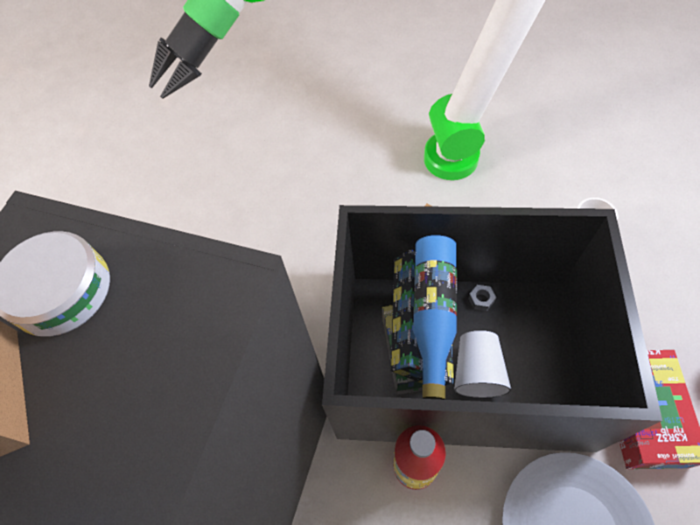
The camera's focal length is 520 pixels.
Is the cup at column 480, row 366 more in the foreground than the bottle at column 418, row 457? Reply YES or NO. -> NO.
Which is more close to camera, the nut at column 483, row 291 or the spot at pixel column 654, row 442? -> spot at pixel column 654, row 442
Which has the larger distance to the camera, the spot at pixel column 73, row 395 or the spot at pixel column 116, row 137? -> spot at pixel column 116, row 137
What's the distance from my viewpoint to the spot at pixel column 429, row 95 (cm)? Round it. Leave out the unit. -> 119
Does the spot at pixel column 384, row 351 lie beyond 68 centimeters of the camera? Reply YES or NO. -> YES.
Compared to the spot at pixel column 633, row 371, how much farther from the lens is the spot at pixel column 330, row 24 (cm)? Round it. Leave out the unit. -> 67
